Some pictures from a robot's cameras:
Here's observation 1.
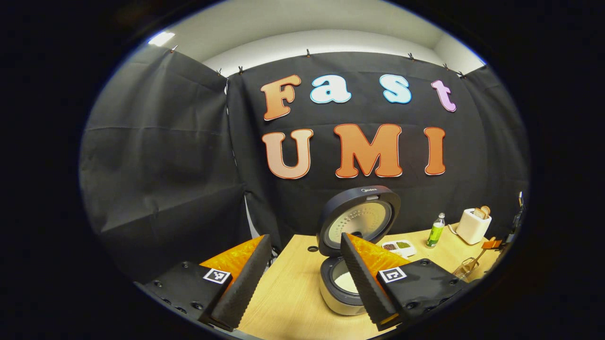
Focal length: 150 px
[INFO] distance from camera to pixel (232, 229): 33.2 in
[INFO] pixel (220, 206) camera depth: 29.8 in
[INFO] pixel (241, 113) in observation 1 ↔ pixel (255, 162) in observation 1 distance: 16.4 in
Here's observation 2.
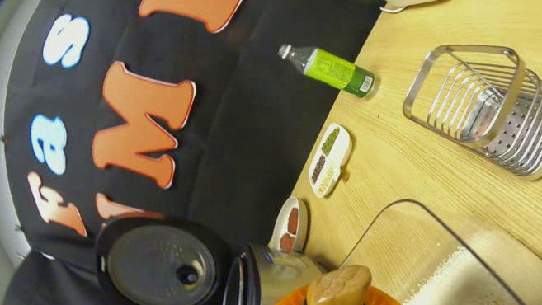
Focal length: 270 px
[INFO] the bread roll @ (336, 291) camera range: 3.8 in
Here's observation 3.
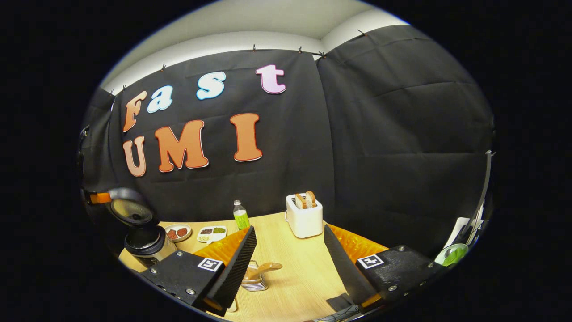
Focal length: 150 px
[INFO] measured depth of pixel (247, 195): 33.3 in
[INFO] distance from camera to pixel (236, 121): 30.9 in
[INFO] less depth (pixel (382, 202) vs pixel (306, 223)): Pixel (306, 223)
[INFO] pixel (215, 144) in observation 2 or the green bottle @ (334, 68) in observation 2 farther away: Pixel (215, 144) in observation 2
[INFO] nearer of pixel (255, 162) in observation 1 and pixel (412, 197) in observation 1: Pixel (412, 197) in observation 1
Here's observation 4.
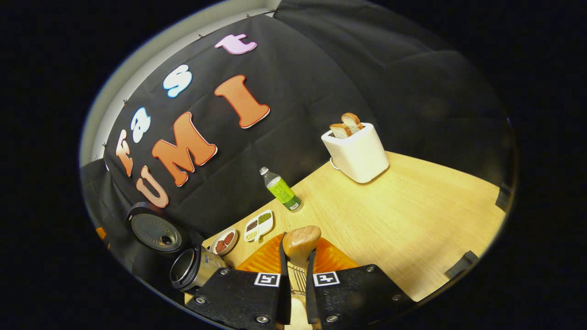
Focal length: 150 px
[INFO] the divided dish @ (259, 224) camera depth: 22.0 in
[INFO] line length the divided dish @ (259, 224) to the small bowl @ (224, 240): 9.6 in
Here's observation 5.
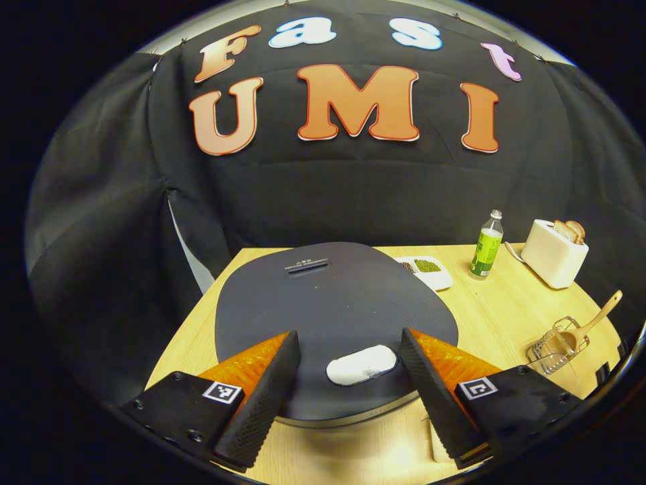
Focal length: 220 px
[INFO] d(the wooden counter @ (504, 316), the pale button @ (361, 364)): 17.4 in
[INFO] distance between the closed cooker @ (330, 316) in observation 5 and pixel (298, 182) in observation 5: 22.8 in
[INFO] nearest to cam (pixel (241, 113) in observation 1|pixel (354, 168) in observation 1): Pixel (354, 168) in observation 1
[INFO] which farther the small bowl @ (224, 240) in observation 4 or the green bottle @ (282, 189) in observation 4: The small bowl
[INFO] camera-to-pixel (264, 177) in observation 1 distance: 39.1 in
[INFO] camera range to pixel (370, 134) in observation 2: 18.2 in
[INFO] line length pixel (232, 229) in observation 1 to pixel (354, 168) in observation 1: 33.8 in
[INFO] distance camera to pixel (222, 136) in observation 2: 30.6 in
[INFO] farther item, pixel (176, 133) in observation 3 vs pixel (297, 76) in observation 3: Pixel (297, 76) in observation 3
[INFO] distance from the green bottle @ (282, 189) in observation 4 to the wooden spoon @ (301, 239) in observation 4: 15.6 in
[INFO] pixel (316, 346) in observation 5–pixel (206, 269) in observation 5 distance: 40.6 in
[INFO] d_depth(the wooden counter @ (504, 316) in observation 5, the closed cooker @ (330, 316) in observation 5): 5.9 in
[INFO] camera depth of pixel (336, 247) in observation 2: 16.6 in
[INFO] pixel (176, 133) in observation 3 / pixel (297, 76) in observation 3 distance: 37.1 in
